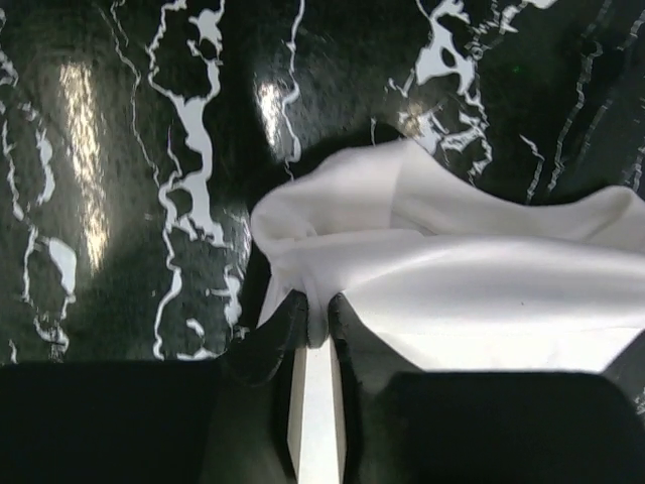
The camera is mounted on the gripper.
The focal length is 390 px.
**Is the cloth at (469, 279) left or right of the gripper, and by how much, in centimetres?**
Measured left/right from the fingertips, the cloth at (469, 279) sits 6.0 cm right.

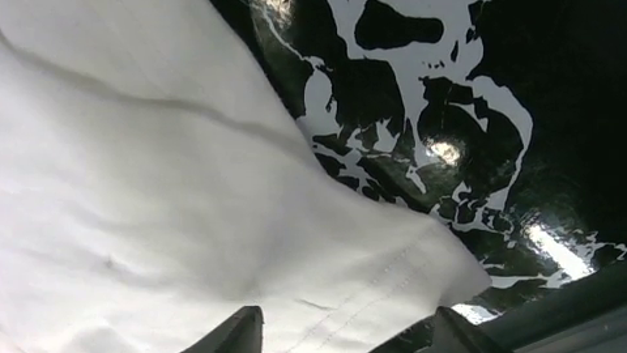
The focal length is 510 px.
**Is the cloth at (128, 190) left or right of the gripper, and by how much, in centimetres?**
Measured left/right from the fingertips, the cloth at (128, 190) sits 5.7 cm left.

